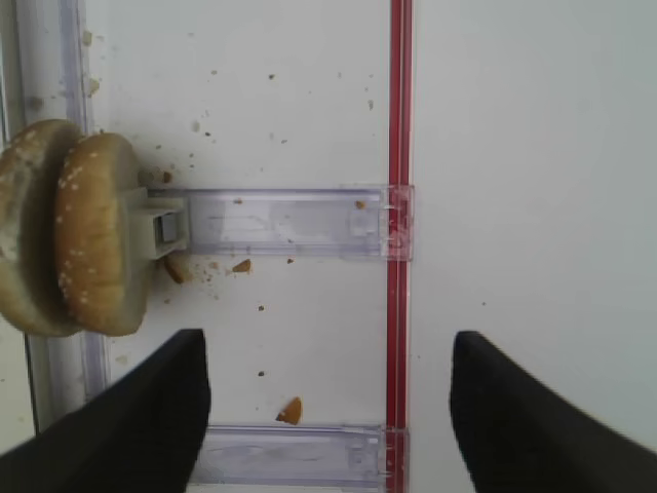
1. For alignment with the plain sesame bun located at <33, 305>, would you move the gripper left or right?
left
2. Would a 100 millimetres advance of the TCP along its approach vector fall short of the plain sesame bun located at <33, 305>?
no
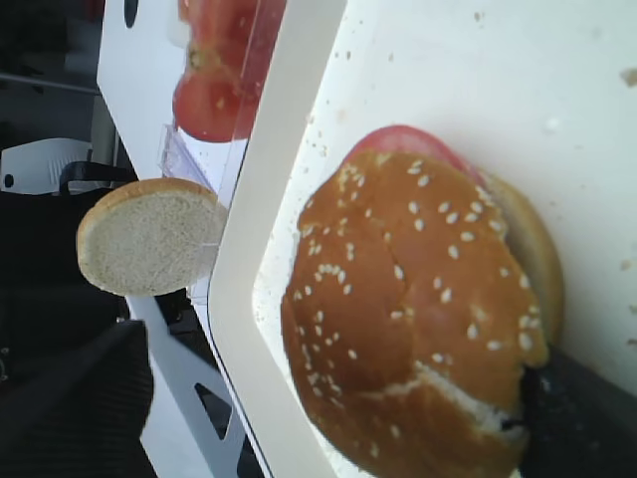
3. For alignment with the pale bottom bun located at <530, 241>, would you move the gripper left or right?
right
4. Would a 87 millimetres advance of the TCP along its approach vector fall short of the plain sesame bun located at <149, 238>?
yes
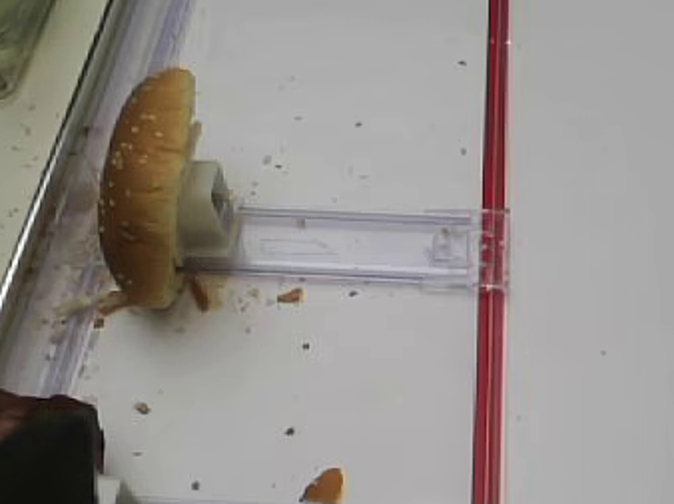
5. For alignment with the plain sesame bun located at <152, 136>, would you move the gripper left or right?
left
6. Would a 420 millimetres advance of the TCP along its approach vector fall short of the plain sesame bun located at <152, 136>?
no
